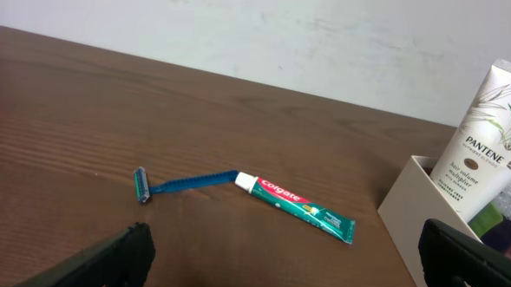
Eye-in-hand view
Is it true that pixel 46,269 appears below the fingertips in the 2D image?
Yes.
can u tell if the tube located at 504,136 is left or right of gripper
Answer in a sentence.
To center on the tube located at 504,136, the arm must translate right.
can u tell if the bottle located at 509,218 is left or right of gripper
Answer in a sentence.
To center on the bottle located at 509,218, the arm must translate right.
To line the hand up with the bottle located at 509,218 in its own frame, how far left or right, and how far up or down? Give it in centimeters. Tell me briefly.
Move the gripper 21.2cm to the right and 10.9cm down.
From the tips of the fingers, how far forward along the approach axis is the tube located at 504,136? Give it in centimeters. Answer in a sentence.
To be level with the tube located at 504,136, the gripper must still advance 14.0cm.
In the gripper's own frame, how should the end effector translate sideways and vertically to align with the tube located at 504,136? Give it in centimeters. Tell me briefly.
Go 18.9cm to the right and 3.1cm down.
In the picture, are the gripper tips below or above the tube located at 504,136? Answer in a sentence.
The gripper tips appear below the tube located at 504,136 in the picture.
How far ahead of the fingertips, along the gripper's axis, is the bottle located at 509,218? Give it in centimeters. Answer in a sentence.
In the gripper's forward direction, the gap from the tips to the bottle located at 509,218 measures 12.7cm.
